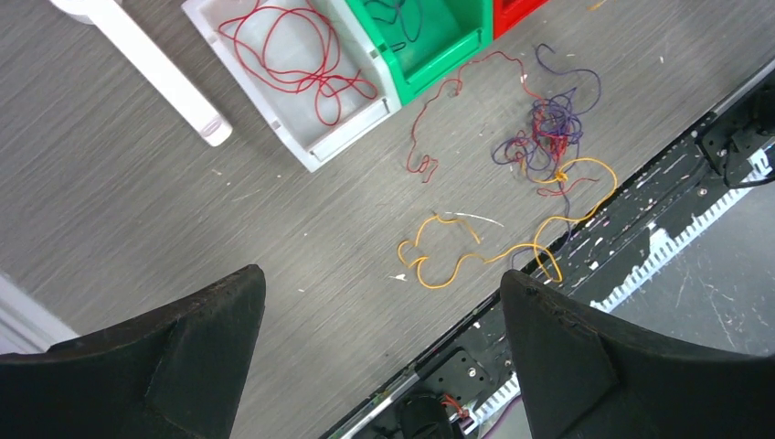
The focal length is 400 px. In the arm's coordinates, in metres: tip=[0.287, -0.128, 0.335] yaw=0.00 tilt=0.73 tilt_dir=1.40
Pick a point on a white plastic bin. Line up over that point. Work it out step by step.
White plastic bin: pixel (315, 141)
Going straight down, the gripper lands at: (345, 194)
Offset right in the picture ≈ -0.031 m
Offset up in the picture ≈ 0.059 m
Picture right, in the arm's axes = (cos(yaw), sin(yaw)) = (cos(0.00), sin(0.00)) = (1.000, 0.000)
Picture up, in the arm's axes = (-sin(yaw), cos(yaw)) = (0.000, 1.000)
Move = offset right · picture right + offset up · picture up = -0.031 · (1.000, 0.000) + 0.059 · (0.000, 1.000) = (-0.031, 0.059) m
Target = tip + move = (0.287, -0.128) + (-0.031, 0.059) = (0.256, -0.069) m
Length of the move = √((-0.031)² + 0.059²) = 0.067 m
Already lined up (within 0.02 m)? 0.067 ≥ 0.02, so no
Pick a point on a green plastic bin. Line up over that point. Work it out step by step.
Green plastic bin: pixel (448, 25)
Going straight down, the gripper lands at: (345, 194)
Offset right in the picture ≈ 0.117 m
Offset up in the picture ≈ 0.188 m
Picture right, in the arm's axes = (cos(yaw), sin(yaw)) = (cos(0.00), sin(0.00)) = (1.000, 0.000)
Picture up, in the arm's axes = (-sin(yaw), cos(yaw)) = (0.000, 1.000)
Move = offset right · picture right + offset up · picture up = 0.117 · (1.000, 0.000) + 0.188 · (0.000, 1.000) = (0.117, 0.188) m
Target = tip + move = (0.287, -0.128) + (0.117, 0.188) = (0.404, 0.060) m
Length of the move = √(0.117² + 0.188²) = 0.221 m
Already lined up (within 0.02 m)? 0.221 ≥ 0.02, so no
